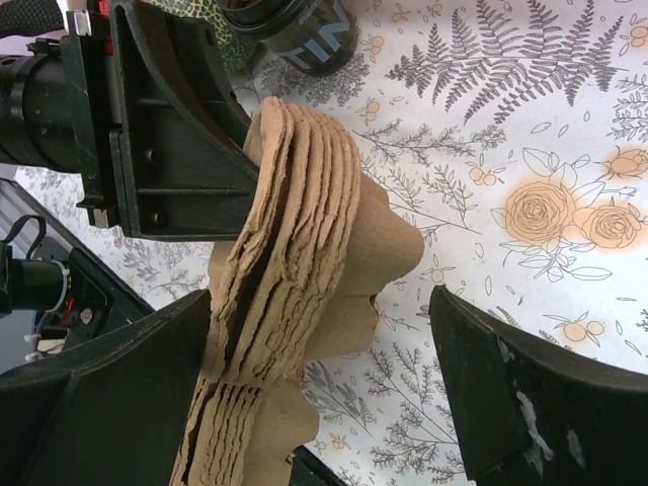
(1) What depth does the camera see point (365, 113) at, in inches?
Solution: 13.1 inches
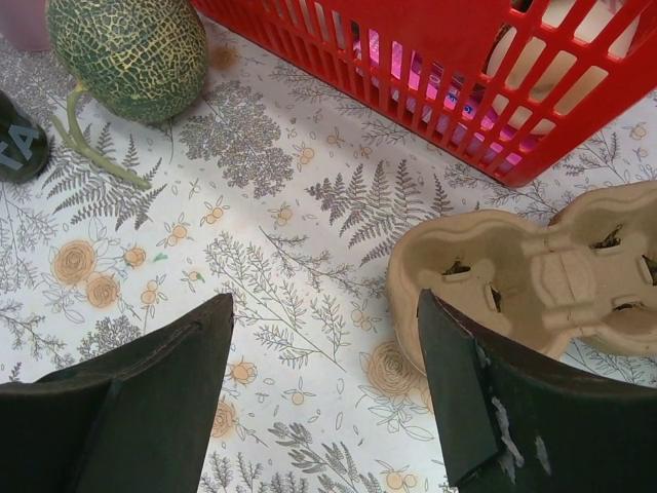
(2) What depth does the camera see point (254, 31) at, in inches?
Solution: 14.5 inches
